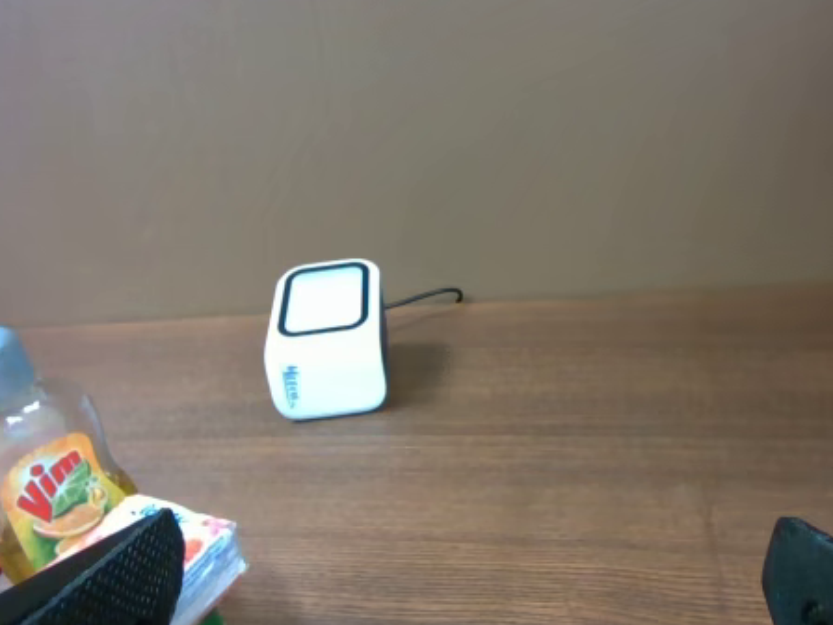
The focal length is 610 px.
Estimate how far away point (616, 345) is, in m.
0.523
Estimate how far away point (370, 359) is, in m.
0.452
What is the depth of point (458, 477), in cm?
39.1
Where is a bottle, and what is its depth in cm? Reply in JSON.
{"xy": [43, 482], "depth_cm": 27.7}
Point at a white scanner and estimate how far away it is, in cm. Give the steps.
Position in the image: (324, 341)
Edges: (266, 344), (385, 335)
Size in the image = sqrt((385 - 266)^2 + (344 - 335)^2) = 119 px
Real size: about 9.1 cm
Depth = focal length * real size / size in the image = 610 * 9.1 / 119 = 46.6 cm
